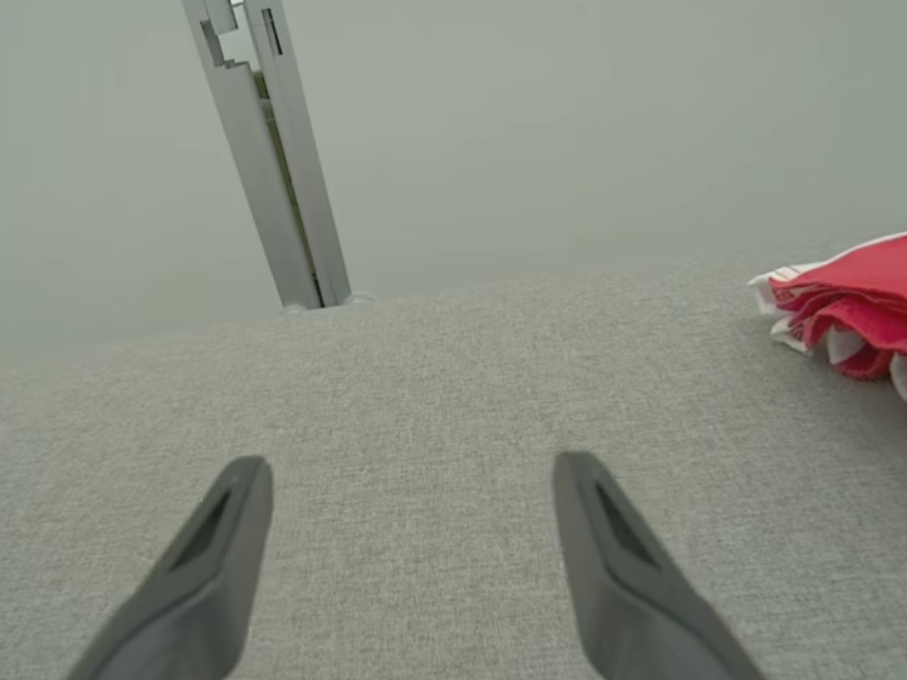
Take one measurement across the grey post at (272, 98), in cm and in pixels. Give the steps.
Physical size: about 8.0 cm
Edge pixels: (217, 114), (303, 90)
Apparent size = sqrt((303 - 217)^2 + (114 - 90)^2) = 89 px
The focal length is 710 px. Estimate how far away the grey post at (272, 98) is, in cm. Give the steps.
Depth = focal length * physical size / apparent size = 710 * 8.0 / 89 = 63.8 cm
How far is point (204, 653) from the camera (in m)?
0.08
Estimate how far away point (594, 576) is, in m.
0.09
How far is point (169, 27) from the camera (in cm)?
59.1
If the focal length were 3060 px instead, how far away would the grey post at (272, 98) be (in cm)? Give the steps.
Depth = focal length * physical size / apparent size = 3060 * 8.0 / 89 = 275.1 cm
